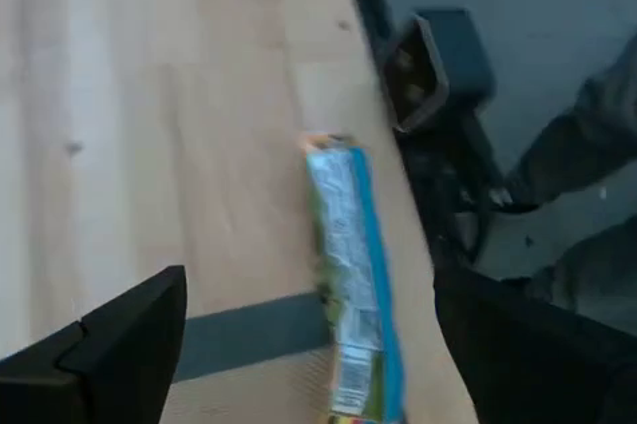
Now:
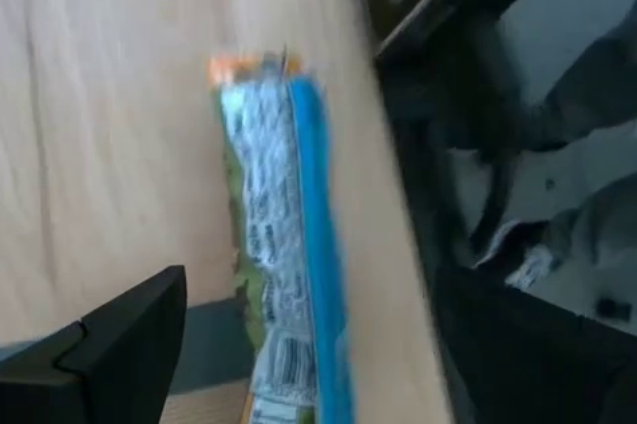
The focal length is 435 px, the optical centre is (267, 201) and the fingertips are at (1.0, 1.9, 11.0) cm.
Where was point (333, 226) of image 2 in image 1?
[382, 241]
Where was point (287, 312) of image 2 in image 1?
[359, 293]
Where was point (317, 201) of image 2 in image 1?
[373, 225]
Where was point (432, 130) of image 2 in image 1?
[437, 186]
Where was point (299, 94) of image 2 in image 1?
[357, 158]
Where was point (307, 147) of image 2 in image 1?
[364, 191]
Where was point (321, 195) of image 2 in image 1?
[375, 222]
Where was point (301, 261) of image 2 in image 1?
[366, 260]
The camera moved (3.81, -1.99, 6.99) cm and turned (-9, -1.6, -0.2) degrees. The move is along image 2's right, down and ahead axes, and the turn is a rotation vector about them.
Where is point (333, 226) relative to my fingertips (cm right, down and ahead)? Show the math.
Same point in image 1: (382, 241)
Lens distortion: small
Corrected for the turn = (382, 241) rotated by (9, 1.6, 0.2) degrees = (395, 173)
Disparity in x = 395 - 333 = 62 px
Pixels from centre = 395 - 267 = 128 px
Depth = (focal length * move right - pixels from centre * move ahead) / disparity = (435 * 3.81 - 128 * 6.99) / 62 = (1657.35 - 894.72) / 62 = 762.63 / 62 = 12.3 cm
Right of the camera = (x - centre x) * depth / focal length = (333 - 267) * 12.3 / 435 = 1.9 cm
Down from the camera = (y - centre y) * depth / focal length = (226 - 201) * 12.3 / 435 = 0.7 cm
Offset = (right, down, depth) - fingertips = (1.9, 0.7, 12.3) - (1.0, 1.9, 11.0) = (0.9, -1.2, 1.3) cm
Between the fingers? no
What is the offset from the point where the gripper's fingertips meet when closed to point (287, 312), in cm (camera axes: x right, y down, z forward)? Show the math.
Same point in image 1: (359, 293)
Lens distortion: small
Corrected for the turn = (359, 293) rotated by (9, 1.6, 0.2) degrees = (370, 224)
Disparity in y = 224 - 312 = -88 px
Pixels from centre = 224 - 201 = 23 px
Depth = (focal length * move down - pixels from centre * move ahead) / disparity = (435 * (-1.99) - 23 * 6.99) / (-88) = (-865.65 - 160.77) / (-88) = -1026.42 / (-88) = 11.7 cm
Right of the camera = (x - centre x) * depth / focal length = (287 - 267) * 11.7 / 435 = 0.5 cm
Down from the camera = (y - centre y) * depth / focal length = (312 - 201) * 11.7 / 435 = 3.0 cm
Offset = (right, down, depth) - fingertips = (0.5, 3.0, 11.7) - (1.0, 1.9, 11.0) = (-0.5, 1.1, 0.7) cm
Between the fingers? maybe
